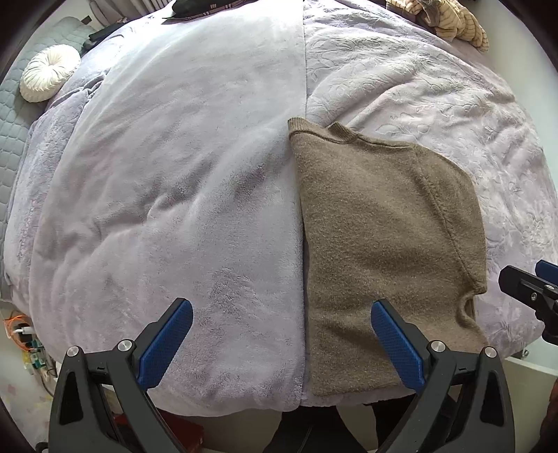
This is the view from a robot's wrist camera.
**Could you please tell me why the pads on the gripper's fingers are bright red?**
The pads on the gripper's fingers are actually blue, not red.

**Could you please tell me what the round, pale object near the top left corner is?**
It looks like a round, pleated cushion.

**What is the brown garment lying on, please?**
A pale lilac bed cover.

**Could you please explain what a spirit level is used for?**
A spirit level is used to check whether a surface is perfectly horizontal or vertical.

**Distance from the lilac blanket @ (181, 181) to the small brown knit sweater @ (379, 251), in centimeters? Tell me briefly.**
Approximately 23.0cm.

